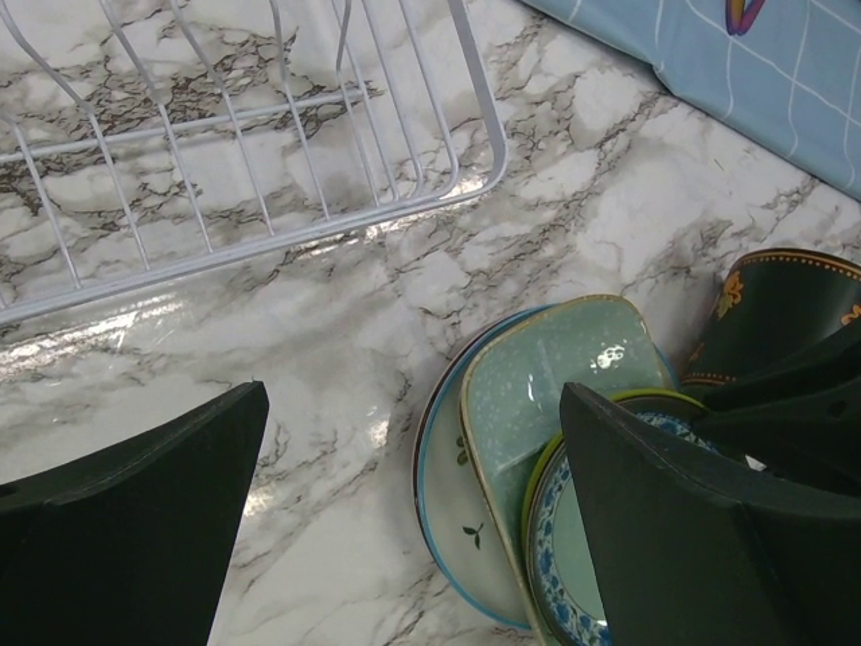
**Question:** Compared with the dish rack near (198, 135), is the mint-green rounded-square plate near (589, 339) further right or left in the photo?
**Answer:** right

**Question:** With the dish rack near (198, 135) as the reference, is the mint-green rounded-square plate near (589, 339) down or up on screen?
**Answer:** down

**Question:** Would a 7.4 cm forward shift leave the gripper's fingertips short of the dish rack near (198, 135)? True or false?
**Answer:** true

